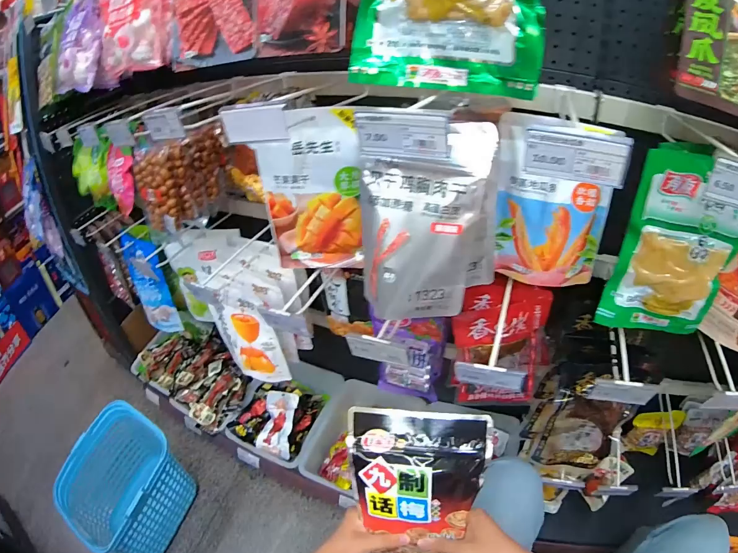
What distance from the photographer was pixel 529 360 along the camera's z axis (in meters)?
0.613

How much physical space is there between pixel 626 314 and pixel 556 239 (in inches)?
5.31

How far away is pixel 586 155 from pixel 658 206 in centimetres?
14.1

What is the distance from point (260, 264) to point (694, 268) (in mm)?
705

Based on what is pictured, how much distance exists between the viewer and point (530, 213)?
1.483 feet

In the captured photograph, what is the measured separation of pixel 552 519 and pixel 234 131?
3.539ft

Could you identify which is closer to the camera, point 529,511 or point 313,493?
point 529,511

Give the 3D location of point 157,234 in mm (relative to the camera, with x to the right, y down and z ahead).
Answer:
(-393, -66, 620)

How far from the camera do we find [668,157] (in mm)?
292

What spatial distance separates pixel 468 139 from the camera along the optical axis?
35.6cm

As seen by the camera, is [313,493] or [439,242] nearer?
[439,242]

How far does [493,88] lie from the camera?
32.4 centimetres

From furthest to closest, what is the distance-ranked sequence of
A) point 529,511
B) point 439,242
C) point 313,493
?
point 313,493 → point 529,511 → point 439,242

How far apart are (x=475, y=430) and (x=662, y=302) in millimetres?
269

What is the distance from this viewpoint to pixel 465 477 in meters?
0.371

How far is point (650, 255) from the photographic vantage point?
33.0 centimetres

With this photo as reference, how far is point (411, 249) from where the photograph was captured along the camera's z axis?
372 mm

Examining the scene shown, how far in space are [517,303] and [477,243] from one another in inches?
8.00

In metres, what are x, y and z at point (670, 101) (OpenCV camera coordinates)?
(0.414, -0.251, 0.373)

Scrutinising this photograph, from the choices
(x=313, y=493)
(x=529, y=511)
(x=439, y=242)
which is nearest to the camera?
(x=439, y=242)

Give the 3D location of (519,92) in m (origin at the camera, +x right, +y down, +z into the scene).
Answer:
(0.136, -0.176, 0.313)

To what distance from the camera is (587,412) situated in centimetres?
45.5
